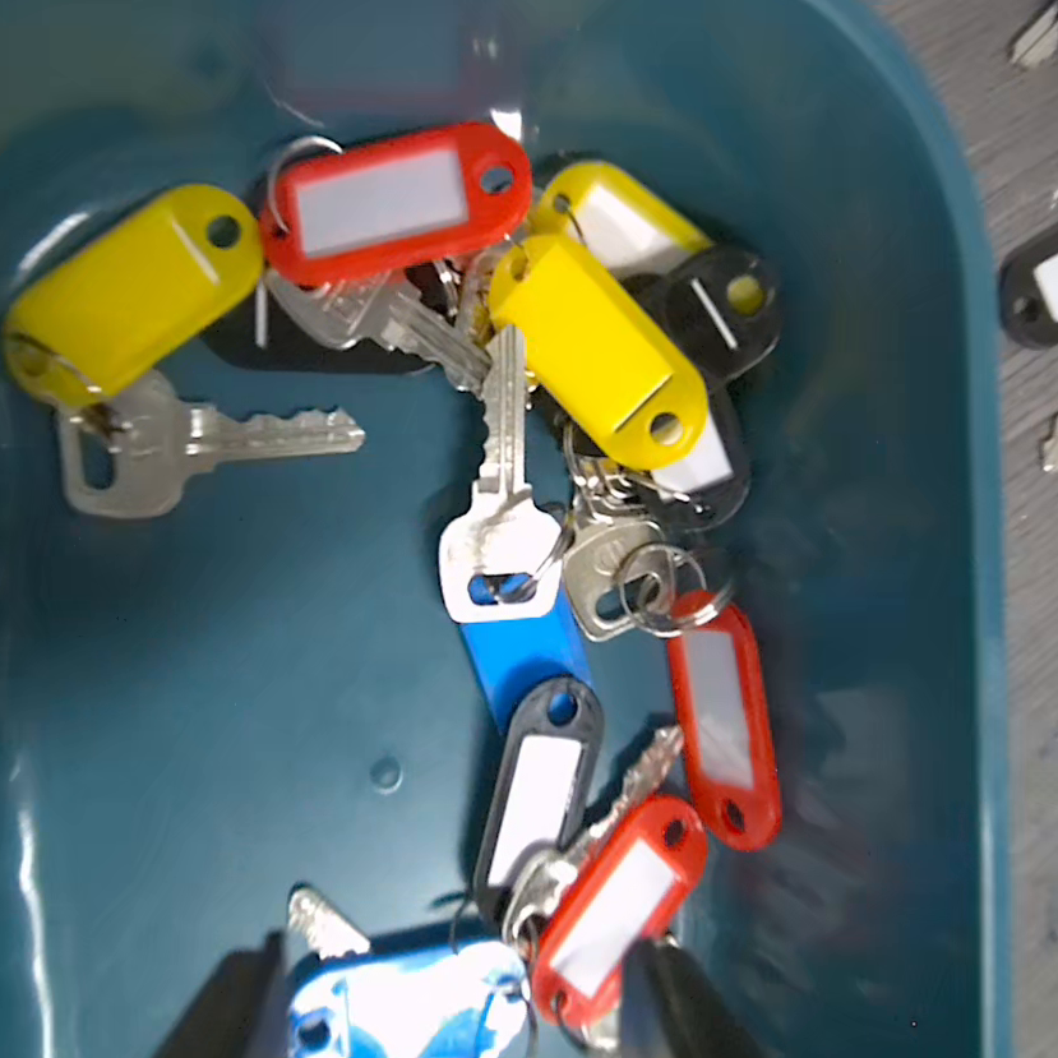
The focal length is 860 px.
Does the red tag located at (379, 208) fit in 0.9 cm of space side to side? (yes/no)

No

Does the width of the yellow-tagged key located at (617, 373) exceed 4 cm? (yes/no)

No

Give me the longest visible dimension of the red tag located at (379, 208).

5 cm

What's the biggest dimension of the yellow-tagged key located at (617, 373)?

5 cm

